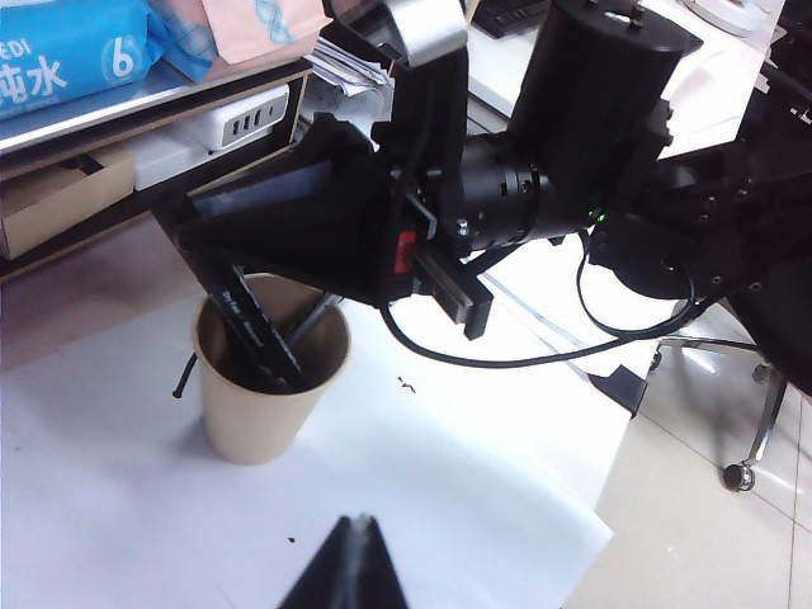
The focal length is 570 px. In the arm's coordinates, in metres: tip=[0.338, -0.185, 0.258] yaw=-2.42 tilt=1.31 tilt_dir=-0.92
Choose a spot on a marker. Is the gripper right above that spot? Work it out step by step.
Marker: pixel (251, 324)
Where the gripper would land: below the image
Error right in the image ≈ -0.037 m
Error up in the image ≈ 0.137 m
Image right, in the arm's axes = (cos(yaw), sin(yaw)) = (cos(-2.42), sin(-2.42)) = (-0.751, -0.661)
Image up, in the arm's axes = (-sin(yaw), cos(yaw)) = (0.661, -0.751)
Move = error right × image right + error up × image up = -0.037 × (-0.751, -0.661) + 0.137 × (0.661, -0.751) = (0.118, -0.078) m
Goal = tip + move = (0.338, -0.185) + (0.118, -0.078) = (0.456, -0.263) m
Distance to move = √(0.118² + (-0.078)²) = 0.141 m
Lined up (within 0.02 m)? 0.141 ≥ 0.02, so no
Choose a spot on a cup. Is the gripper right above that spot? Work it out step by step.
Cup: pixel (267, 411)
Where the gripper would land: below the image
Error right in the image ≈ -0.022 m
Error up in the image ≈ 0.118 m
Image right, in the arm's axes = (cos(yaw), sin(yaw)) = (cos(-2.42), sin(-2.42)) = (-0.751, -0.661)
Image up, in the arm's axes = (-sin(yaw), cos(yaw)) = (0.661, -0.751)
Move = error right × image right + error up × image up = -0.022 × (-0.751, -0.661) + 0.118 × (0.661, -0.751) = (0.095, -0.074) m
Goal = tip + move = (0.338, -0.185) + (0.095, -0.074) = (0.433, -0.259) m
Distance to move = √(0.095² + (-0.074)²) = 0.120 m
Lined up (within 0.02 m)? 0.120 ≥ 0.02, so no
